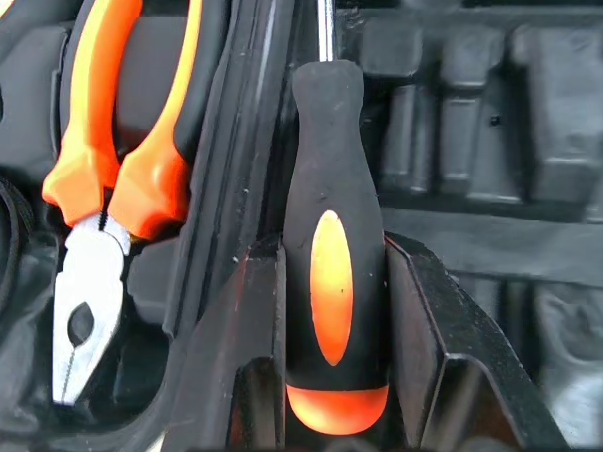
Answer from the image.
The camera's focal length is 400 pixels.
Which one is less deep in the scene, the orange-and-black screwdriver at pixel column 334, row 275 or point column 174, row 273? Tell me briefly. The orange-and-black screwdriver at pixel column 334, row 275, by the look of it.
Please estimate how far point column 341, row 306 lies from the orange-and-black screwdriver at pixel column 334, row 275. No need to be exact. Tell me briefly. approx 6mm
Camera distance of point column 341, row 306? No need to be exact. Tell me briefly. Approximately 75mm.
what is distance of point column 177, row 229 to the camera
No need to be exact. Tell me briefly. That's 112mm.
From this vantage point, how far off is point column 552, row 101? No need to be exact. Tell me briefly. Roughly 101mm.
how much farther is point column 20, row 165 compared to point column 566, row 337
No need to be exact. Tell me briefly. 30mm, approximately.
